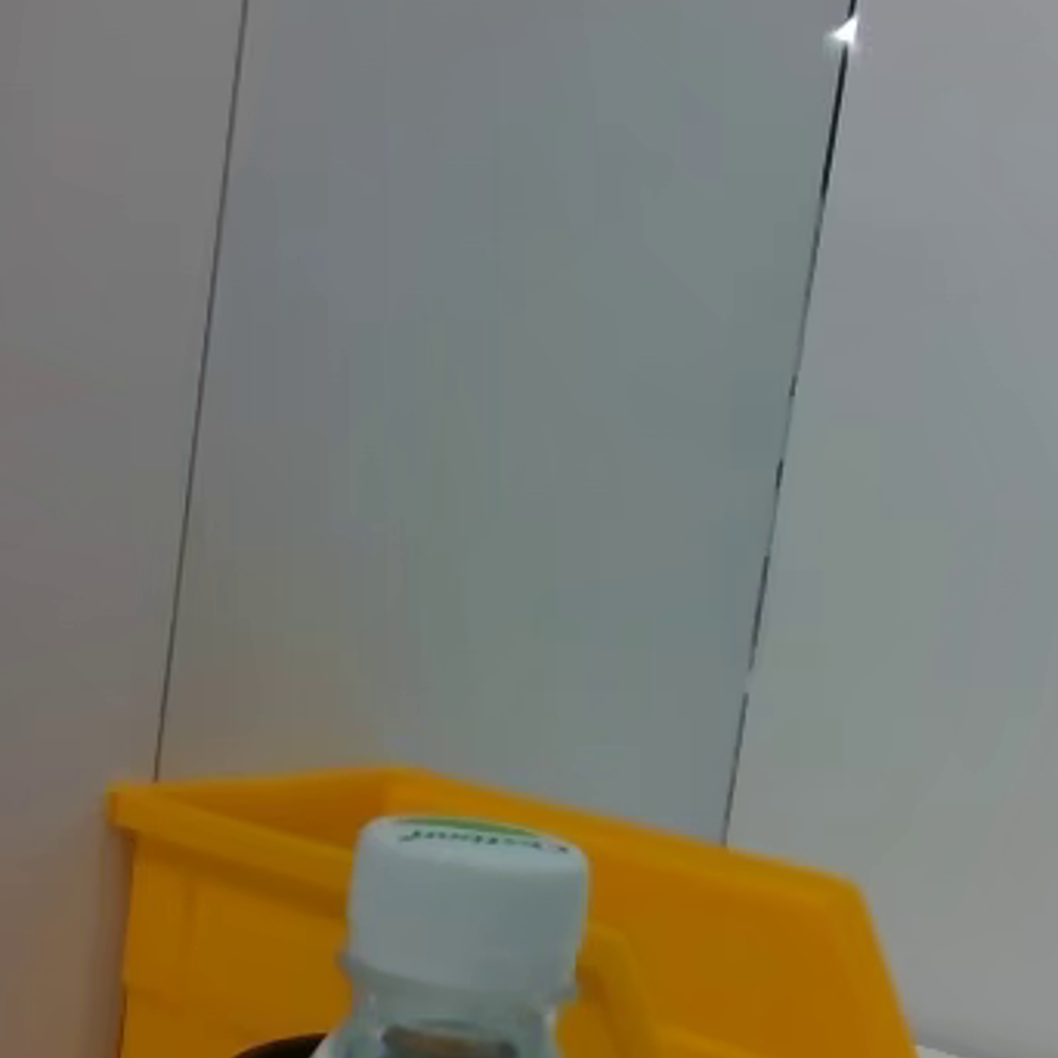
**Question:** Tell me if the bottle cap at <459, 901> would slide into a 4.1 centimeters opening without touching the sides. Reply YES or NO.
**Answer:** YES

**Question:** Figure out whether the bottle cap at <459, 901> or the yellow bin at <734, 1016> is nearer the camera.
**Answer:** the bottle cap

